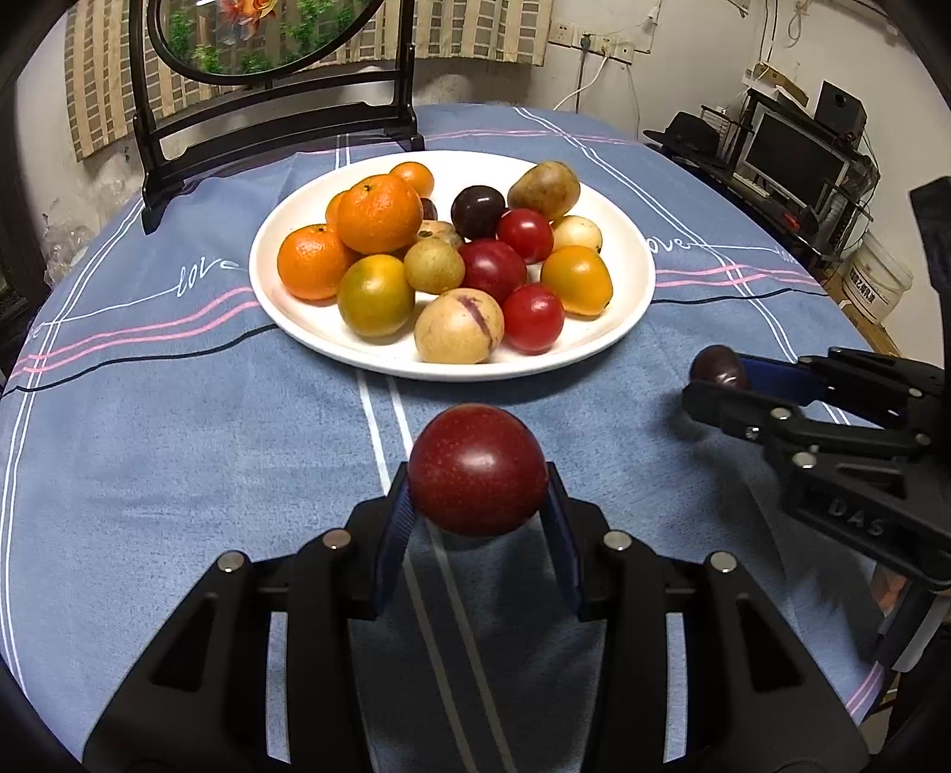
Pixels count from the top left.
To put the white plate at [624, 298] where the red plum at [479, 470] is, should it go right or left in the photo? Left.
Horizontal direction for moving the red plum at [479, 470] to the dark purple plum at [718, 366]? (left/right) Right.
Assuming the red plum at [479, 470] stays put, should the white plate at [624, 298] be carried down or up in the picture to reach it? Down.
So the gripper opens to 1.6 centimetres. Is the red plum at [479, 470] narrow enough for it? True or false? False.
